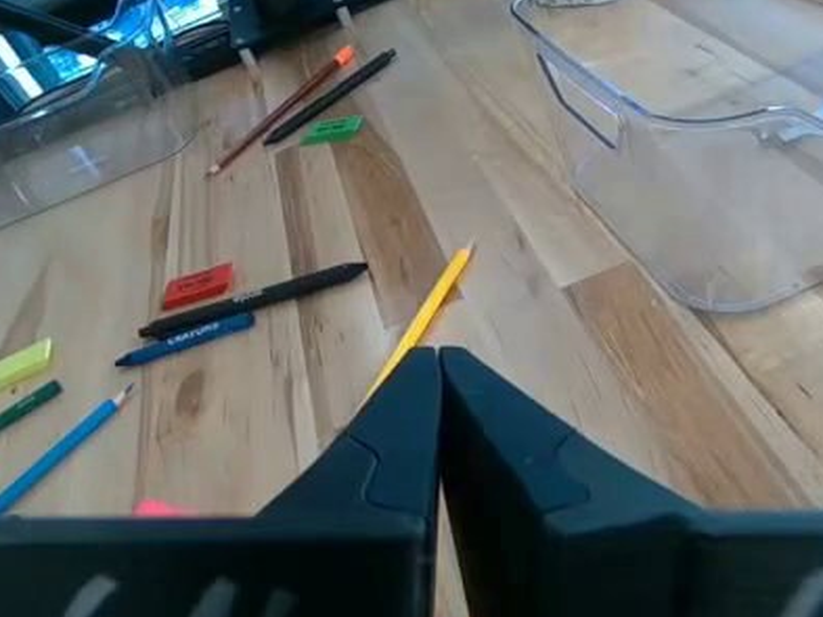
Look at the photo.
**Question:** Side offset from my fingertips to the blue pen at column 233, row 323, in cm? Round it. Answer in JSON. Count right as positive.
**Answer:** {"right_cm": -9}

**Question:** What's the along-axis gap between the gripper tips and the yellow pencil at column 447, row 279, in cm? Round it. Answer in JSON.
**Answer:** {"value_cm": 24}

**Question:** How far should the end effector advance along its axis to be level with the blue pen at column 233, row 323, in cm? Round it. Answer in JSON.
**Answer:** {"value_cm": 26}

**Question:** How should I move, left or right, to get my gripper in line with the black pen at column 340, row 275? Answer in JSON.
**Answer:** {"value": "left"}

